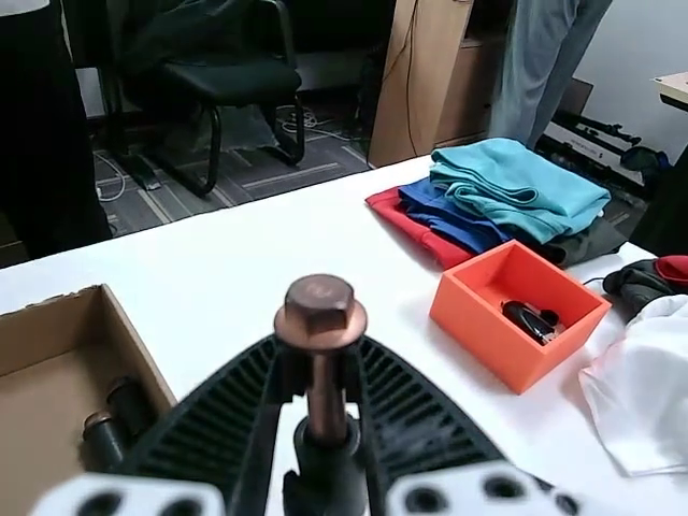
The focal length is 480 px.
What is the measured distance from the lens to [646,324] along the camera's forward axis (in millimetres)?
400

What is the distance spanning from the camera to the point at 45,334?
0.34 m

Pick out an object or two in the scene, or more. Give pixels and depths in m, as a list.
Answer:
- copper bolt (318,312): 0.115 m
- box (44,375): 0.337 m

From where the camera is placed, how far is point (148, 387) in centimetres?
31.3

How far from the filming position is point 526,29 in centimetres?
152.8

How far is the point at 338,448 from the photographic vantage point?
13.4 centimetres

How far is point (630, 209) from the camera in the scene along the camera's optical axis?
6.845ft

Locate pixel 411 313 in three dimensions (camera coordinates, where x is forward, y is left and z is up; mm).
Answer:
(434, -59, -51)

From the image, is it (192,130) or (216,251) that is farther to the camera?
(192,130)

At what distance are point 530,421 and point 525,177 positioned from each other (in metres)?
0.28

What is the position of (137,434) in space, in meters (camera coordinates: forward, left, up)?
(0.299, 0.128, -0.109)

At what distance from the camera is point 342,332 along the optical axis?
0.386ft

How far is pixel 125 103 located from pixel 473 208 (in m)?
1.70

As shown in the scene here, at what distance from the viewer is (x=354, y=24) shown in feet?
6.93

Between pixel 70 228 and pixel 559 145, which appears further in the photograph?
pixel 559 145

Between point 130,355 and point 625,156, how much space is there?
2.36 meters

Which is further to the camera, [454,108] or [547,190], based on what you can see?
[454,108]

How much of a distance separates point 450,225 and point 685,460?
0.27 meters
